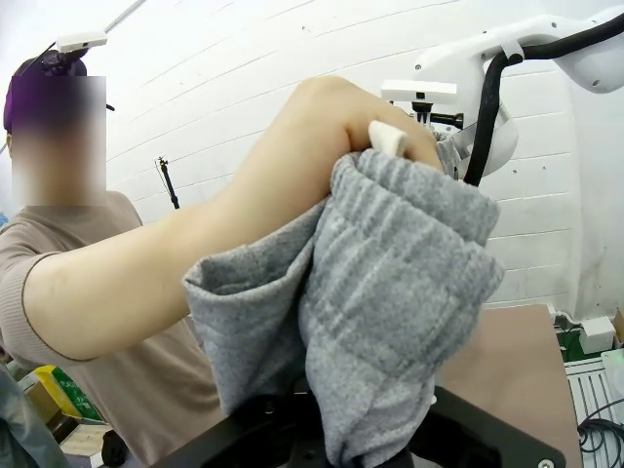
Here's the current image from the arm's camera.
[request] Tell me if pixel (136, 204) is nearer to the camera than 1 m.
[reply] No.
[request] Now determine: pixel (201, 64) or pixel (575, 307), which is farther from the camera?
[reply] pixel (201, 64)
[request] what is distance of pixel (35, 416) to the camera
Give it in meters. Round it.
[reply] 1.2
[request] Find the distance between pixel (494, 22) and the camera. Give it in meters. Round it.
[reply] 1.2
